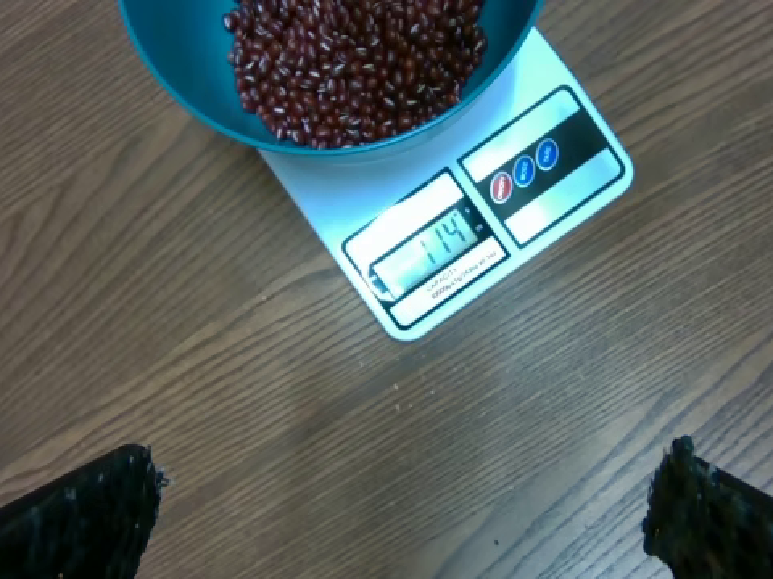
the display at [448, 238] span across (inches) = 0.8
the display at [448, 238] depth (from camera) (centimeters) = 26.8
